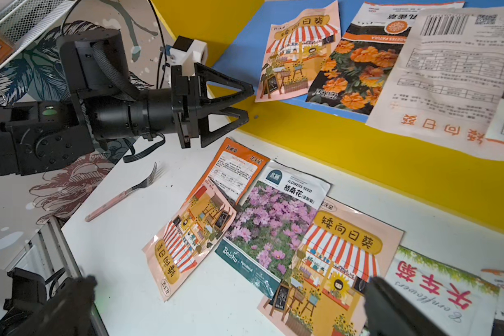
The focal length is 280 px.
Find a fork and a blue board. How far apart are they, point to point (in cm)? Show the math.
Fork: at (145, 183), depth ≈ 61.7 cm
Blue board: at (238, 64), depth ≈ 46.2 cm
Difference across the image ≈ 29.2 cm
Depth difference = 61.7 - 46.2 = 15.5 cm
Distance = sqrt(difference across the image^2 + depth difference^2) = sqrt(29.2^2 + 15.5^2) = 33.1 cm
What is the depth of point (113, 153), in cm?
77.8
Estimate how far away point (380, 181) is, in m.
0.382
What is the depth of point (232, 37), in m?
0.509
